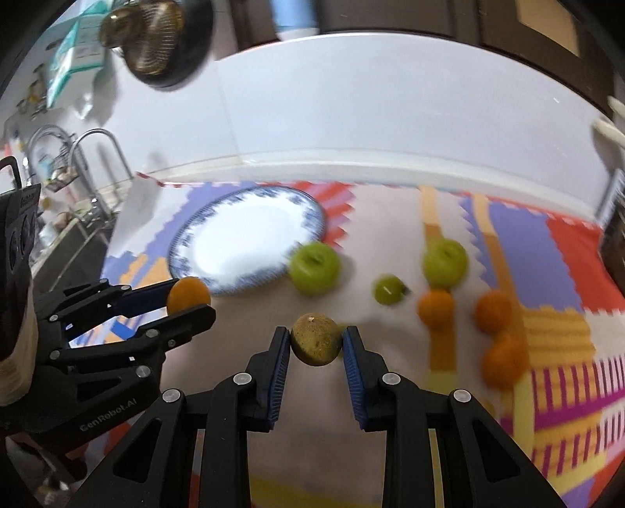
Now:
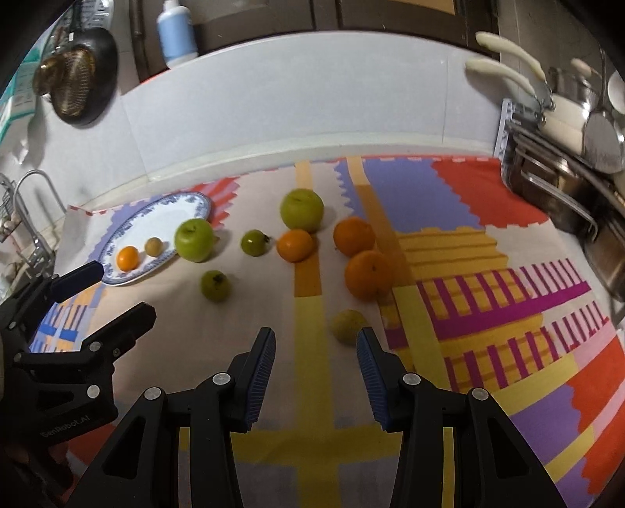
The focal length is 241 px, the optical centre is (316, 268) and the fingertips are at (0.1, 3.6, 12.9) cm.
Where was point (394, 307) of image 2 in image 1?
[511, 395]
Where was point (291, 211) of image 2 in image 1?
[439, 266]
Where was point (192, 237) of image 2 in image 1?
[315, 269]
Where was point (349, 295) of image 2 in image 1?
[479, 375]
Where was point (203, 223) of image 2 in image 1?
[330, 254]
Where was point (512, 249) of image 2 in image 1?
[599, 339]
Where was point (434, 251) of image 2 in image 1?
[549, 336]
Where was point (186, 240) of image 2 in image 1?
[307, 272]
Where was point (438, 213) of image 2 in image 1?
[551, 287]
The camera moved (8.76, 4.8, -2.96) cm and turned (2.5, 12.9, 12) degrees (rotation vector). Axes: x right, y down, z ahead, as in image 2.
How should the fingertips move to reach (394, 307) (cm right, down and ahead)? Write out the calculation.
In image 1: (511, 395)
Lens distortion: too large to triangulate
Estimated depth ~ 19.4 cm
Right of the camera ~ 6.6 cm
Down from the camera ~ 3.3 cm
From the fingertips = (right, down, depth) - fingertips = (6.6, 3.3, 19.4) - (0.1, 3.6, 12.9) = (6.5, -0.3, 6.5) cm
If I closed now, would that point be between the fingertips? no
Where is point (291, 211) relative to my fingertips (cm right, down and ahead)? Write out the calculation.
In image 1: (439, 266)
Lens distortion: too large to triangulate
Estimated depth ~ 24.4 cm
Right of the camera = (x - centre x) * depth / focal length = (291 - 316) * 24.4 / 241 = -2.5 cm
Down from the camera = (y - centre y) * depth / focal length = (211 - 268) * 24.4 / 241 = -5.8 cm
From the fingertips = (right, down, depth) - fingertips = (-2.5, -5.8, 24.4) - (0.1, 3.6, 12.9) = (-2.6, -9.4, 11.5) cm
If I closed now, would that point be between the fingertips? no
